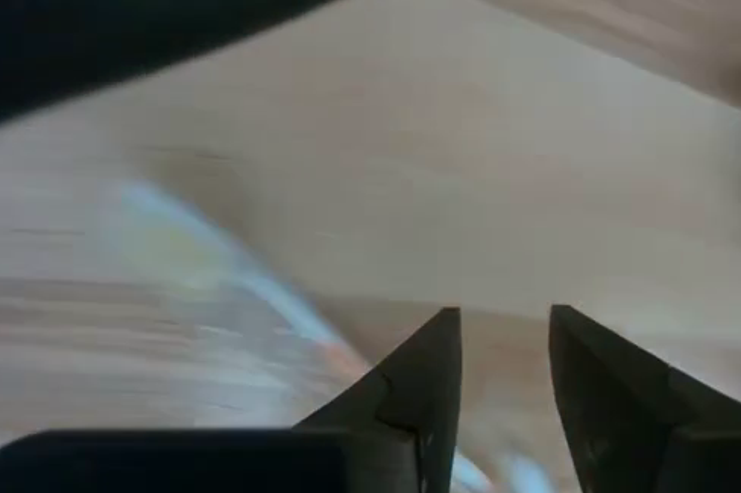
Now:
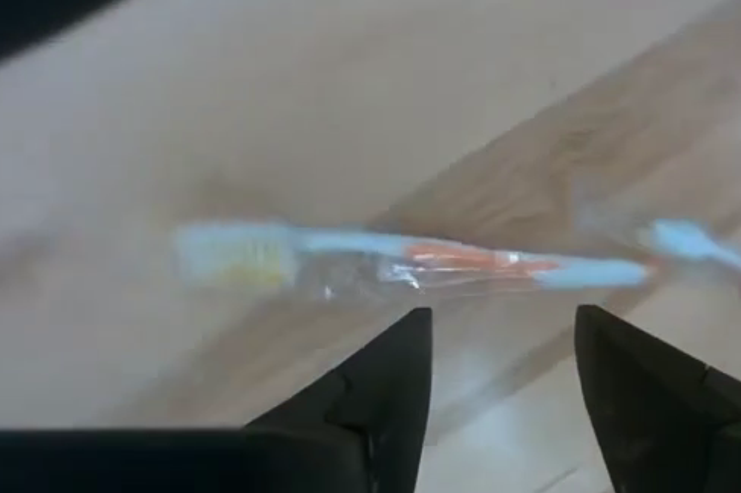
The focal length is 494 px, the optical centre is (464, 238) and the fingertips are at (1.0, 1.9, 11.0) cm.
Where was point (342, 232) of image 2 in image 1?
[282, 288]
